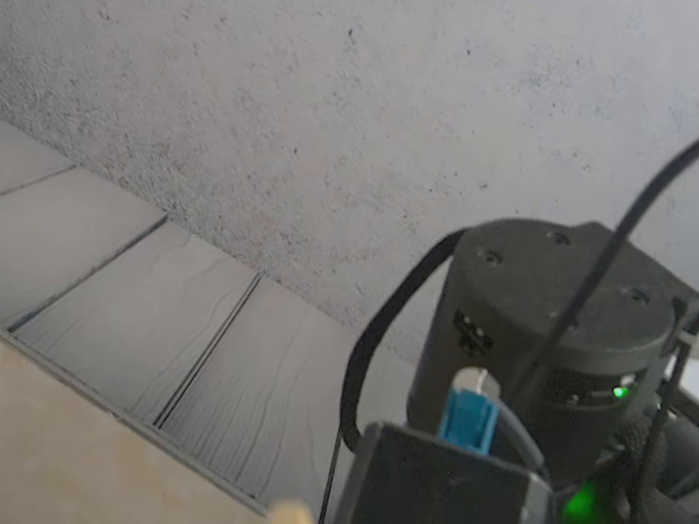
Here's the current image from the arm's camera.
### What's the z-distance of the surface at (657, 294) from the camera? (Unit: mm) Roughly is fine.
205

### Compute the depth of the surface at (674, 107) in camera coordinates. (Unit: mm) Roughly is fine.
650

### Pick the nearer of the surface at (64, 323) and the surface at (485, 126).
surface at (485, 126)

### What's the range from the camera to the surface at (457, 396)? (Unit: mm) Roughly is fine.
175

### What's the straight distance from the surface at (31, 437) over to the surface at (159, 163)? (Unit: mm) Roughly is fine.
308

### How far apart, point to point, are the surface at (657, 294) and the surface at (674, 107)? (Unit: mm) Roughly is fine.
500

